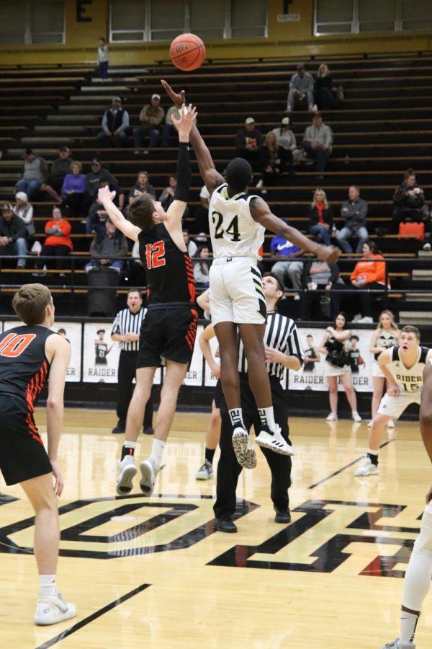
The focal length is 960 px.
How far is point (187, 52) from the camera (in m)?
7.375
